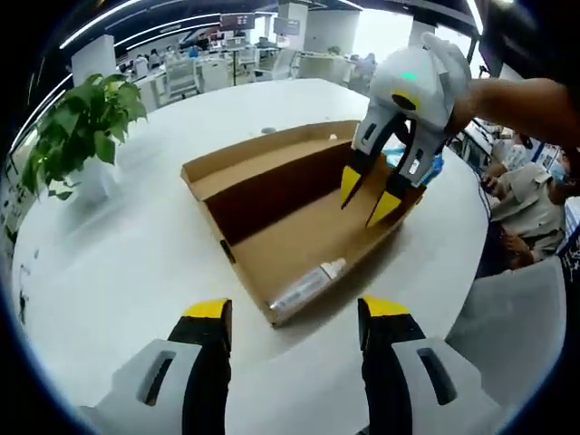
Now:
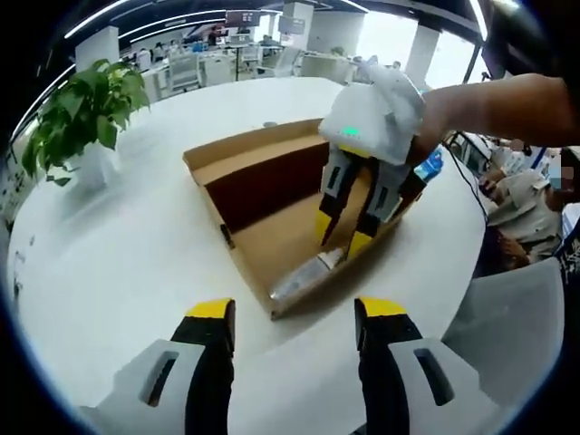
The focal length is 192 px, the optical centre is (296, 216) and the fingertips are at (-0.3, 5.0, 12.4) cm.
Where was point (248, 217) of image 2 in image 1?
[249, 227]
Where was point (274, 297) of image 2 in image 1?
[275, 308]
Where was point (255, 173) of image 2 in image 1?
[255, 184]
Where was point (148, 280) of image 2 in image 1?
[150, 291]
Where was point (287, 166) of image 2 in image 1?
[287, 175]
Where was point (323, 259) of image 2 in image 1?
[325, 269]
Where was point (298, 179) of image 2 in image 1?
[299, 187]
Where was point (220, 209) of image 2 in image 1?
[220, 225]
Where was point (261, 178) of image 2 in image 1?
[261, 189]
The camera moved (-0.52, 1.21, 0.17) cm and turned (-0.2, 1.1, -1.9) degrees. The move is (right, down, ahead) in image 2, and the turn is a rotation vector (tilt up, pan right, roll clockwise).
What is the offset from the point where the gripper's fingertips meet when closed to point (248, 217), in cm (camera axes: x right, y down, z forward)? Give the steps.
Match in image 1: (249, 227)
Lens distortion: small
With the camera's turn undone = (249, 227) rotated by (0.2, -1.1, 1.9) degrees = (245, 225)
Shift in y = 225 − 217 = 8 px, too small to triangulate
Depth by eye ≈ 27.9 cm
Right of the camera = (x − centre x) × depth / focal length = (248 − 296) × 27.9 / 192 = -7.0 cm
Down from the camera = (y − centre y) × depth / focal length = (217 − 216) × 27.9 / 192 = 0.1 cm
From the fingertips = (right, down, depth) − fingertips = (-7.0, 0.1, 27.9) − (-0.3, 5.0, 12.4) = (-6.7, -4.9, 15.5) cm
Between the fingers? no
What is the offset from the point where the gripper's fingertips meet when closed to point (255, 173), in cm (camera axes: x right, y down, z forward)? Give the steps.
Match in image 1: (255, 184)
Lens distortion: small
With the camera's turn undone = (255, 184) rotated by (0.2, -1.1, 1.9) degrees = (252, 182)
Shift in y = 182 − 173 = 9 px, too small to triangulate
Depth by eye ≈ 23.8 cm
Right of the camera ≈ -5.4 cm
Down from the camera ≈ -5.4 cm
From the fingertips = (right, down, depth) − fingertips = (-5.4, -5.4, 23.8) − (-0.3, 5.0, 12.4) = (-5.1, -10.4, 11.4) cm
Between the fingers? no
